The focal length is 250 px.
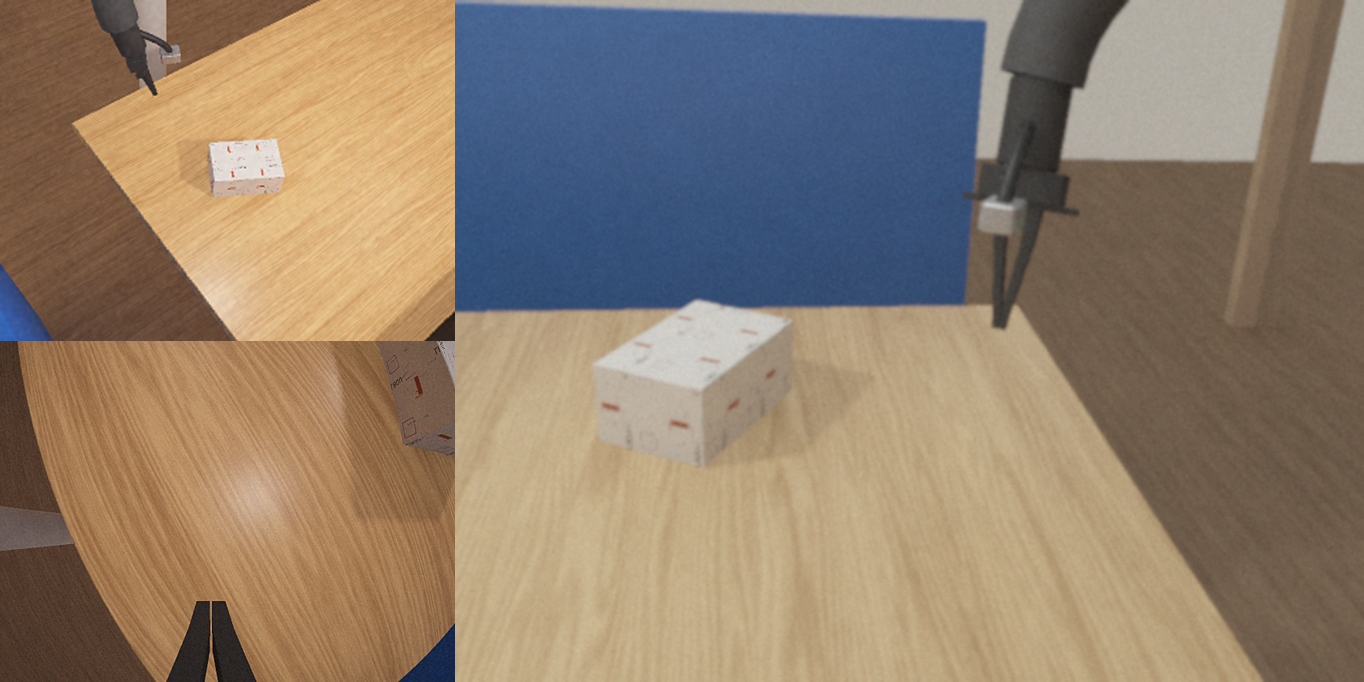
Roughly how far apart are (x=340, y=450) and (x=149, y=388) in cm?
13.8

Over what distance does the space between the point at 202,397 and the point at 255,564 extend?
11.3 cm

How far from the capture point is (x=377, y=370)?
0.559ft

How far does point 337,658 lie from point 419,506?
0.133 meters

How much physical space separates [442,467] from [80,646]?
4.691 feet

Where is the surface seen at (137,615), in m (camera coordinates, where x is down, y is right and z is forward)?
(0.066, -0.056, 0.143)

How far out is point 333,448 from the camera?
160 mm

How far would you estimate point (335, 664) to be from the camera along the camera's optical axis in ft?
0.496

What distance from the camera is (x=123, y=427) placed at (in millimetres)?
149

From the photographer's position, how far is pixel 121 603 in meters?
0.142

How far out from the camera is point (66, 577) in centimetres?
100.7

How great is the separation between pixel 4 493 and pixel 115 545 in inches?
56.46

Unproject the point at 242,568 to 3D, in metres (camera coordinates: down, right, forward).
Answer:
(0.035, 0.009, 0.150)

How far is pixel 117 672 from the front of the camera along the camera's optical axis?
3.266ft

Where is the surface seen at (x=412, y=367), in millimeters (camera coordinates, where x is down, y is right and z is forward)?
(-110, 147, 137)

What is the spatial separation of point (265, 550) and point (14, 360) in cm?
198.4

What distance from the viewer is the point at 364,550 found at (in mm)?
158

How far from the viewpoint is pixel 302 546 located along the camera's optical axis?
15.4 cm
